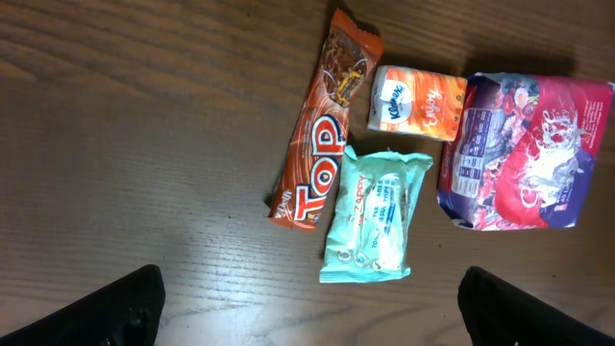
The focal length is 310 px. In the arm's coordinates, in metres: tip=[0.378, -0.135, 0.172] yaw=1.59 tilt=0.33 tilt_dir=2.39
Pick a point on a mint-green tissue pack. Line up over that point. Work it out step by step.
Mint-green tissue pack: at (381, 177)
Going straight down, the gripper lands at: (259, 167)
Gap right in the image ≈ 0.095 m
Gap up in the image ≈ -0.004 m
Image right, in the arm's axes = (cos(yaw), sin(yaw)) = (cos(1.59), sin(1.59)) = (-0.019, 1.000)
Image up, in the arm's axes = (-sin(yaw), cos(yaw)) = (-1.000, -0.019)
Move = gap right × image right + gap up × image up = 0.095 × (-0.019, 1.000) + (-0.004) × (-1.000, -0.019) = (0.002, 0.095) m
New position = tip + move = (0.378, -0.135) + (0.002, 0.095) = (0.380, -0.040) m
Distance to move = √(0.002² + 0.095²) = 0.095 m
Lined up before moving (within 0.02 m)? 0.095 ≥ 0.02, so no
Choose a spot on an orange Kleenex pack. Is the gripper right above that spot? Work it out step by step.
Orange Kleenex pack: at (417, 96)
Going straight down, the gripper lands at: (259, 167)
Gap right in the image ≈ 0.122 m
Gap up in the image ≈ 0.061 m
Image right, in the arm's axes = (cos(yaw), sin(yaw)) = (cos(1.59), sin(1.59)) = (-0.019, 1.000)
Image up, in the arm's axes = (-sin(yaw), cos(yaw)) = (-1.000, -0.019)
Move = gap right × image right + gap up × image up = 0.122 × (-0.019, 1.000) + 0.061 × (-1.000, -0.019) = (-0.063, 0.121) m
New position = tip + move = (0.378, -0.135) + (-0.063, 0.121) = (0.315, -0.014) m
Distance to move = √((-0.063)² + 0.121²) = 0.136 m
Lined up (within 0.02 m)? 0.136 ≥ 0.02, so no
